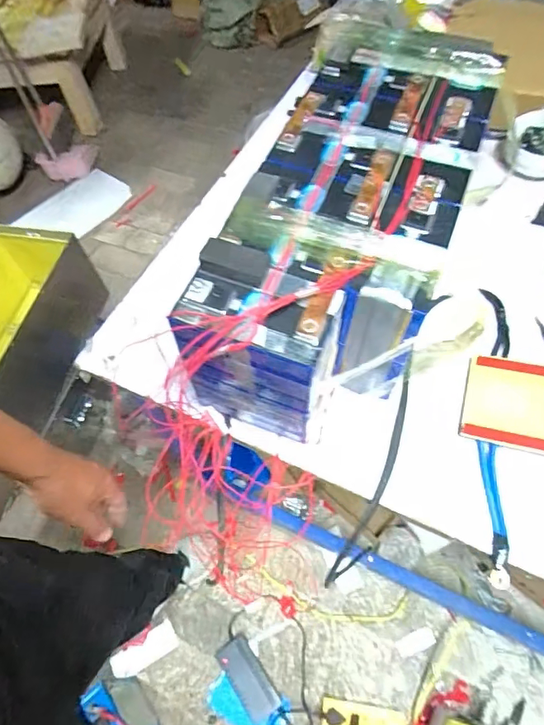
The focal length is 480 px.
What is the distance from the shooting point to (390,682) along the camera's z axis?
3.526ft

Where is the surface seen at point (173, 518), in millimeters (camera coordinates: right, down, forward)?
(-257, 406, 1262)

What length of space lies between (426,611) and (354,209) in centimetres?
100.3

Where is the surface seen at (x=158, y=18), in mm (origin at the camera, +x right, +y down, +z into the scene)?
(-557, -1683, 2341)

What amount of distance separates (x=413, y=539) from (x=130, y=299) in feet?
2.82

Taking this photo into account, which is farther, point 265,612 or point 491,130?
point 265,612

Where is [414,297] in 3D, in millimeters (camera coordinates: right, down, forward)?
(137, -63, 466)

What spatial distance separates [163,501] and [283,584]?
0.37 metres

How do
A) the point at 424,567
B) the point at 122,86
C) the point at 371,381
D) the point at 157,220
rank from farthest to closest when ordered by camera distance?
the point at 122,86, the point at 157,220, the point at 424,567, the point at 371,381

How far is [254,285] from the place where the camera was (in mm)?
480

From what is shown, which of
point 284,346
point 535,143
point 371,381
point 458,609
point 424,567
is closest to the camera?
point 284,346

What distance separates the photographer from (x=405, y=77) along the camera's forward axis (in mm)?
629

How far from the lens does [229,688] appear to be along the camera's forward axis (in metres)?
1.08

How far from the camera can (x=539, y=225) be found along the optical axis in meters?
0.75

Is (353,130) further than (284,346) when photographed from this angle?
Yes

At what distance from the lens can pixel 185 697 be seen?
1093mm

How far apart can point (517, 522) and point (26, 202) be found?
81.75 inches

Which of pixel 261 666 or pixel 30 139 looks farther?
pixel 30 139

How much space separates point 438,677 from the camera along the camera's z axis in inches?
41.90

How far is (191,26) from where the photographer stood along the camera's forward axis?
7.544ft

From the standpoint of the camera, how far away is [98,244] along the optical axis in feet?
5.95

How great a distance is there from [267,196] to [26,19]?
7.416 ft

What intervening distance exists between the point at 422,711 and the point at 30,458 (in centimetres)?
102.6
